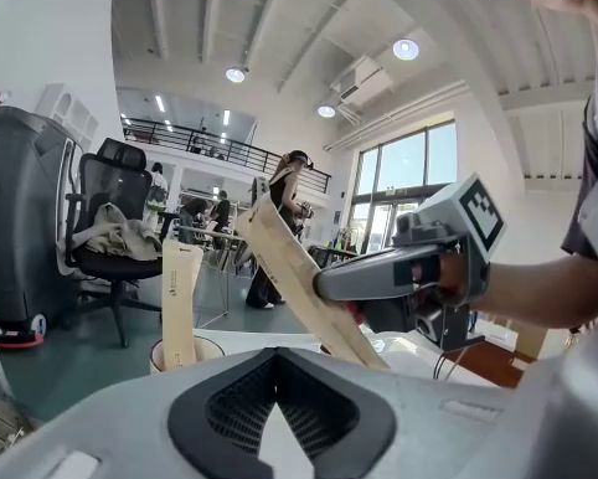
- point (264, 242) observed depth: 149 millimetres.
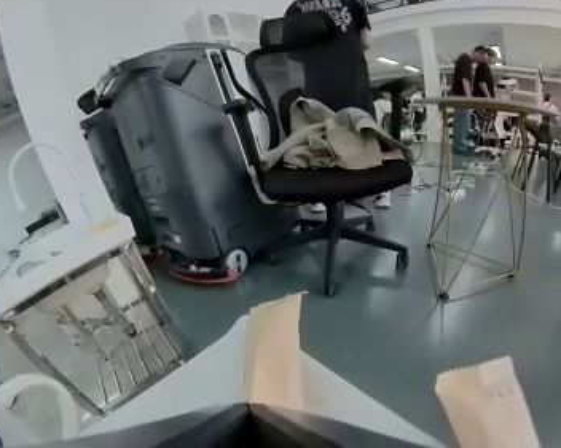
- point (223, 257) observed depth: 1076 millimetres.
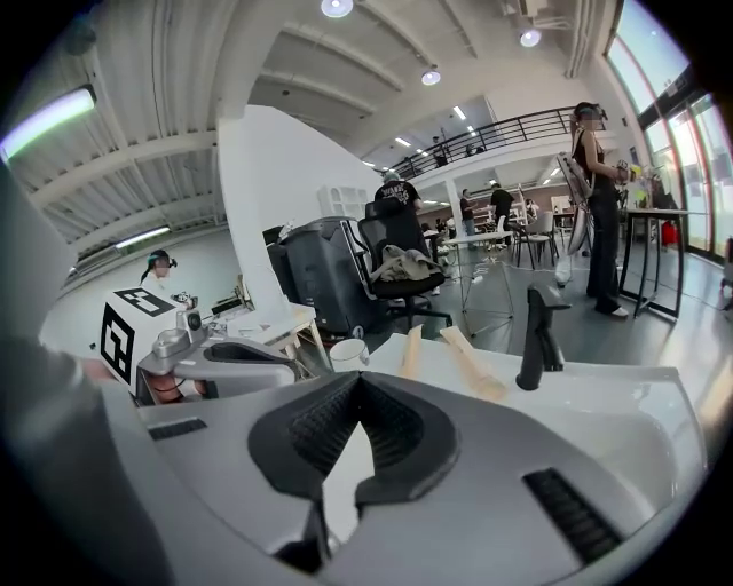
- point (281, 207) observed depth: 2202 millimetres.
